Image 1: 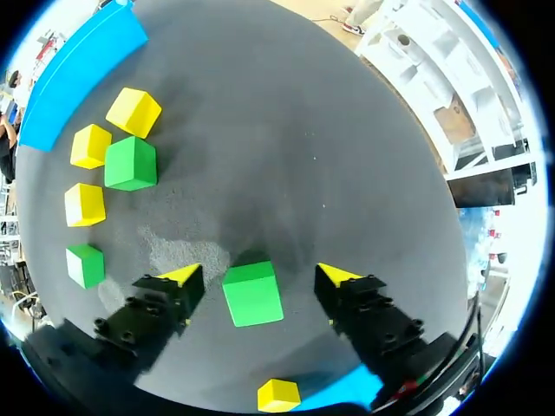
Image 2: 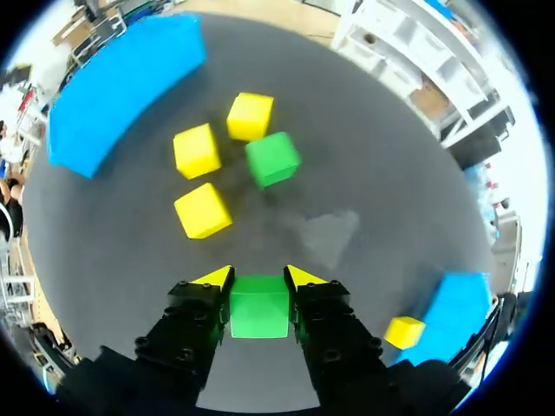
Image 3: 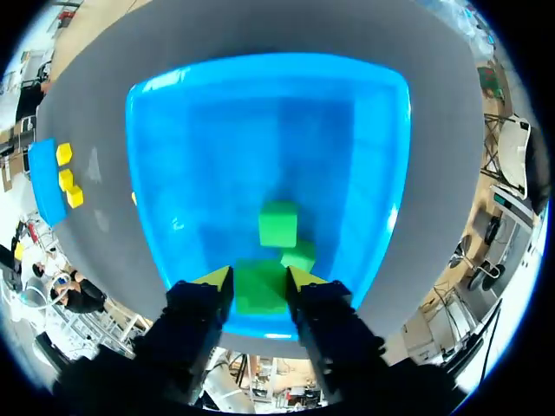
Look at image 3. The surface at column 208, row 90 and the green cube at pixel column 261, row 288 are 13.9 cm apart.
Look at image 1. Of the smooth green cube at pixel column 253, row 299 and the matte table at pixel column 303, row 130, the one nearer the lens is the smooth green cube.
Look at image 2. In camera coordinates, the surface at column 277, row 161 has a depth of 12.8 cm.
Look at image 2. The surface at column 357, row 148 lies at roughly 16.2 cm from the camera.
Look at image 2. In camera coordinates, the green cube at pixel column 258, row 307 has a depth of 8.5 cm.
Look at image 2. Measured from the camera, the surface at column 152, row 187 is 15.0 cm away.
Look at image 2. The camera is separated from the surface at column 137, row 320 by 12.4 cm.
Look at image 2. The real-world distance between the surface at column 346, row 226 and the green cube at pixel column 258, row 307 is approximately 10.4 cm.
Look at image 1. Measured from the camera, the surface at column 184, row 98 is 11.7 cm away.
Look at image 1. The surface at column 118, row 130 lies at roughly 11.6 cm from the camera.
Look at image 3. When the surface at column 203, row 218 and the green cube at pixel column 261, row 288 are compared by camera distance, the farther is the surface at column 203, row 218.
